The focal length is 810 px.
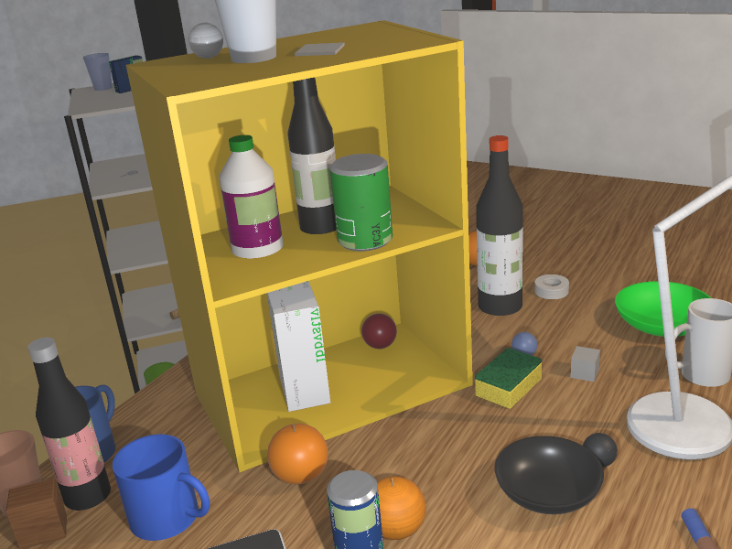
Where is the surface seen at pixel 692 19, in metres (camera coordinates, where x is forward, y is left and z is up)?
(1.680, -0.674, 0.526)

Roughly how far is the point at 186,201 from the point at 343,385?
43.5cm

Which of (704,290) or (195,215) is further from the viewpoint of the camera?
(704,290)

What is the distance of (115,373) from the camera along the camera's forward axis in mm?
2527

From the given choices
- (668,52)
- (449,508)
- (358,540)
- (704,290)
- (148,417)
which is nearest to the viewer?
(358,540)

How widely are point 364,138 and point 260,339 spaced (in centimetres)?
34.6

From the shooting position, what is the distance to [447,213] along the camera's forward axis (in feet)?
3.668

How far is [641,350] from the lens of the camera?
4.117ft

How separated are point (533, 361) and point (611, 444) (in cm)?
20.5

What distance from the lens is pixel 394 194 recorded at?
4.024 feet

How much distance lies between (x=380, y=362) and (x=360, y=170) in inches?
14.76

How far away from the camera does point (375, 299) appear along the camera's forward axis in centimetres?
133.0

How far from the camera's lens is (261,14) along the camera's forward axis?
944mm

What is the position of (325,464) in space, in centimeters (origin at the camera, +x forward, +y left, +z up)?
(103.7, 5.2, -24.2)

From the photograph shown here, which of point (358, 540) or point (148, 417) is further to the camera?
point (148, 417)

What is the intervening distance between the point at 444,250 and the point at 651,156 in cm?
90.3

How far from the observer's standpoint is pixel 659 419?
3.530 ft

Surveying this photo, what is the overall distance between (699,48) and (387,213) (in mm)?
1010

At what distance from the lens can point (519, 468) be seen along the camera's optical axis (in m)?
1.025

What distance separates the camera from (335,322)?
1.311 metres

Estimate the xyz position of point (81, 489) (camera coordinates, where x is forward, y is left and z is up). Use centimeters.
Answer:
(102.3, 35.8, -27.0)

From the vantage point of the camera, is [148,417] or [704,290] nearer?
[148,417]

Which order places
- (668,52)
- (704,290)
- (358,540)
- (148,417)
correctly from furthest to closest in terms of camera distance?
(668,52)
(704,290)
(148,417)
(358,540)
